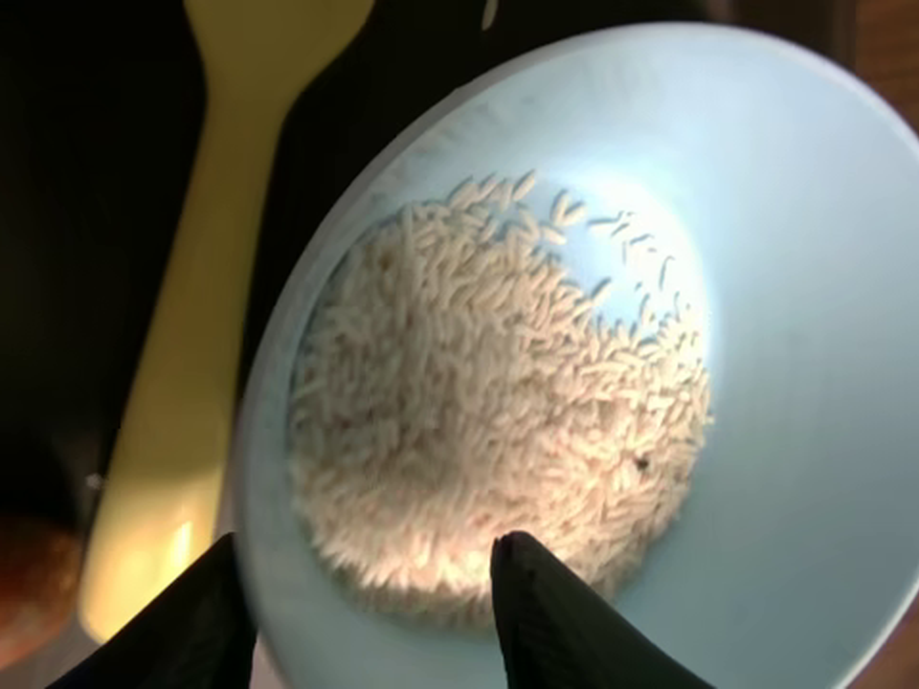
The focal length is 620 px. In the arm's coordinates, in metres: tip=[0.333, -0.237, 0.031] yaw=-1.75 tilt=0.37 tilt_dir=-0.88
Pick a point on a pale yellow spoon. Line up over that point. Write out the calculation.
Pale yellow spoon: pixel (270, 41)
Where the gripper would land: (342, 518)
Gap right in the image ~ -0.011 m
Gap up in the image ~ 0.080 m
Image right, in the arm's axes = (cos(yaw), sin(yaw)) = (cos(-1.75), sin(-1.75)) = (-0.178, -0.984)
Image up, in the arm's axes = (-sin(yaw), cos(yaw)) = (0.984, -0.178)
Move = gap right * image right + gap up * image up = -0.011 * (-0.178, -0.984) + 0.080 * (0.984, -0.178) = (0.081, -0.003) m
Target = tip + move = (0.333, -0.237) + (0.081, -0.003) = (0.414, -0.240) m
Distance to move = sqrt(0.081**2 + (-0.003)**2) = 0.081 m
Lined up before the move (within 0.02 m)? 0.081 >= 0.02, so no
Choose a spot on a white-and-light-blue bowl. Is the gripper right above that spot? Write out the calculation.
White-and-light-blue bowl: pixel (699, 125)
Where the gripper would land: (342, 518)
Gap right in the image ~ 0.053 m
Gap up in the image ~ 0.067 m
Image right, in the arm's axes = (cos(yaw), sin(yaw)) = (cos(-1.75), sin(-1.75)) = (-0.178, -0.984)
Image up, in the arm's axes = (-sin(yaw), cos(yaw)) = (0.984, -0.178)
Move = gap right * image right + gap up * image up = 0.053 * (-0.178, -0.984) + 0.067 * (0.984, -0.178) = (0.056, -0.064) m
Target = tip + move = (0.333, -0.237) + (0.056, -0.064) = (0.389, -0.301) m
Distance to move = sqrt(0.056**2 + (-0.064)**2) = 0.085 m
Lined up (within 0.02 m)? 0.085 >= 0.02, so no
